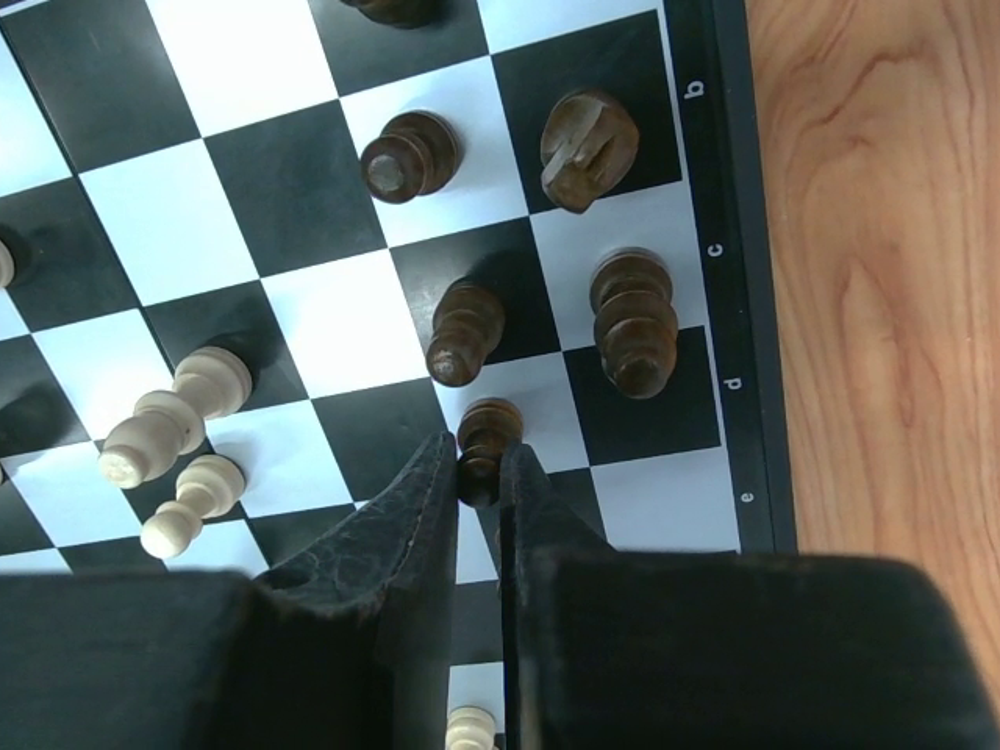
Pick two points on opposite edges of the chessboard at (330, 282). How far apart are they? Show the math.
True size ≈ 17.7 cm
Edge pixels: (6, 288), (769, 276)
Size in pixels = √((769 - 6)² + (288 - 276)²) = 763 px
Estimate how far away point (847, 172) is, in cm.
14.4
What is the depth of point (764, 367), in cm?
14.8
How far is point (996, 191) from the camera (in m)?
0.142
